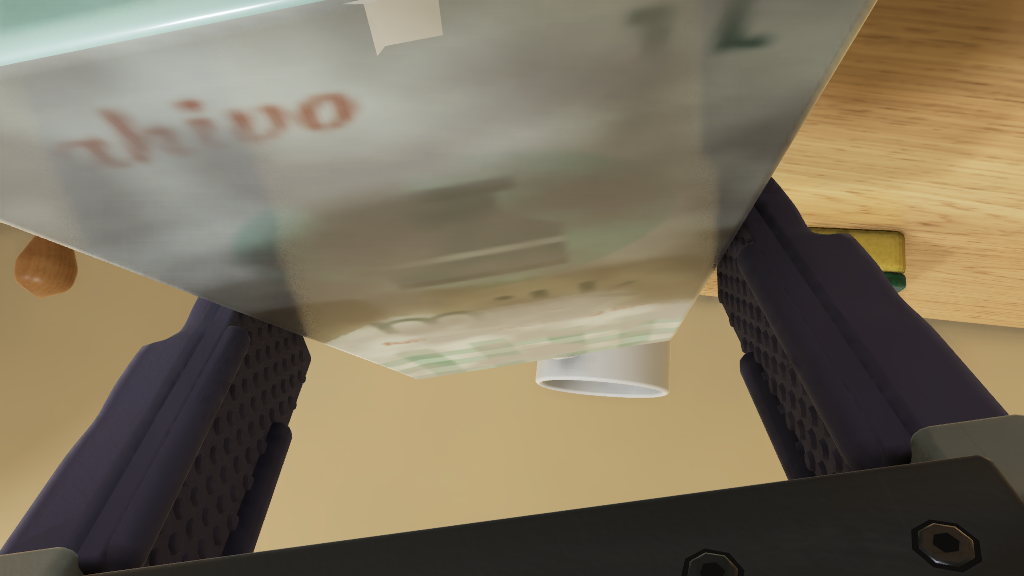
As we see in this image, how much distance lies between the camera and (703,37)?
0.063 meters

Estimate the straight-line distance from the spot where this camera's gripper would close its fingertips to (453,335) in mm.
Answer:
31

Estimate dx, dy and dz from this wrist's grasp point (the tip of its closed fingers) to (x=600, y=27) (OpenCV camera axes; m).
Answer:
(0.010, -0.017, -0.094)

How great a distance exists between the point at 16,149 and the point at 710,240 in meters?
0.097

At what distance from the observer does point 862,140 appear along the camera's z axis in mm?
313

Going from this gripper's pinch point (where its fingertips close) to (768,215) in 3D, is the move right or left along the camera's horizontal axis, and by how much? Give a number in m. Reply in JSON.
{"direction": "right", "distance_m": 0.045}

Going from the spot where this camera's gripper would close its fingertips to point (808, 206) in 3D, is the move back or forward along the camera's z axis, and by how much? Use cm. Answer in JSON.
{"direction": "forward", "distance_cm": 23.6}

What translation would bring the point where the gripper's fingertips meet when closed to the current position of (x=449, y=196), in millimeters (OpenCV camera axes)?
(-5, -8, -64)

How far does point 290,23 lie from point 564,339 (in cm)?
16.5

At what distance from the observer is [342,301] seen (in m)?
0.132

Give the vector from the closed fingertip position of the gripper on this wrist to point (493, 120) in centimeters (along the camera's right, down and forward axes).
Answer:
(0.1, -1.3, -8.2)

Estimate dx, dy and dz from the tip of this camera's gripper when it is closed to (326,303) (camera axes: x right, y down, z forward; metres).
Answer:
(-0.030, 0.006, -0.021)

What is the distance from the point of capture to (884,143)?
0.314 metres

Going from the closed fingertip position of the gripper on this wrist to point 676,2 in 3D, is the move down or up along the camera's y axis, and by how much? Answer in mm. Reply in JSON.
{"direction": "up", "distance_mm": 19}

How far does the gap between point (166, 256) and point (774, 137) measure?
0.076 meters

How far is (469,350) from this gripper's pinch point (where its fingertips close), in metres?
0.058

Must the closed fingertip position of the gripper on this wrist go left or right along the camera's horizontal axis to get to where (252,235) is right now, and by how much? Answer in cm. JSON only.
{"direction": "left", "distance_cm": 3.0}

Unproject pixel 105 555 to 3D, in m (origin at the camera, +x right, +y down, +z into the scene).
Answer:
(-0.047, 0.031, 0.087)

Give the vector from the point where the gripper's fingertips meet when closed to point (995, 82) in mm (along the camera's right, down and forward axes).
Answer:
(172, -69, 108)

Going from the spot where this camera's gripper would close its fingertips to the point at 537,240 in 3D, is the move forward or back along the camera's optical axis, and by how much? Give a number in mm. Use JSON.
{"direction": "back", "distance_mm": 42}
